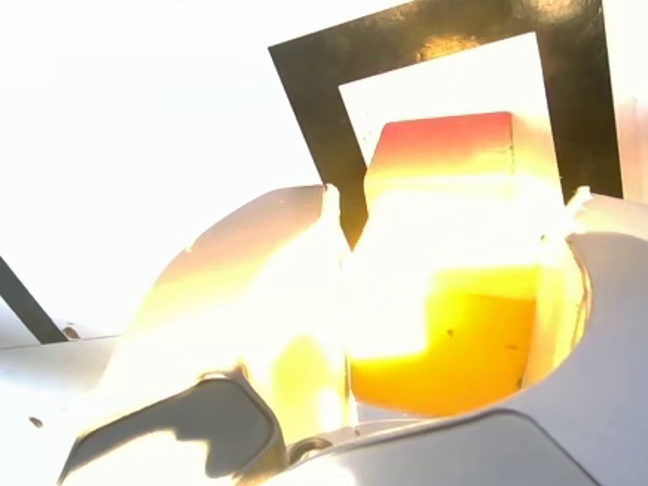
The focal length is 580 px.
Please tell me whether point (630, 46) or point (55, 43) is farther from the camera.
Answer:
point (55, 43)
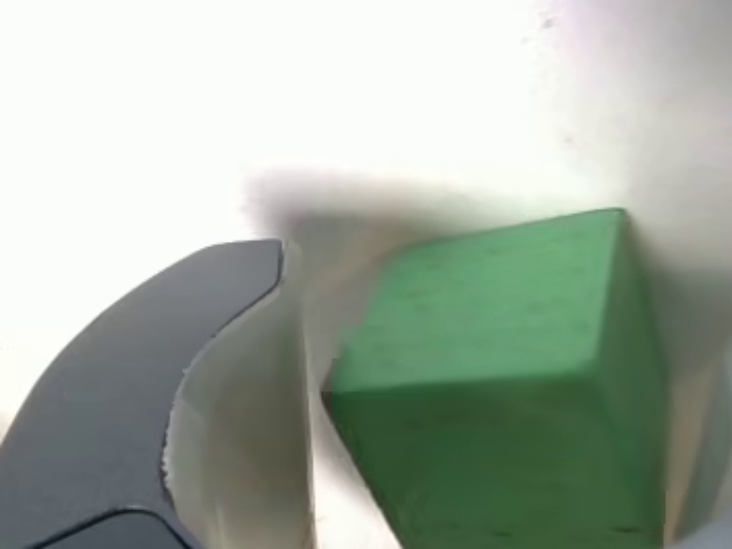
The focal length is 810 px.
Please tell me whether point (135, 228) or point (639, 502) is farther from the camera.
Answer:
point (135, 228)
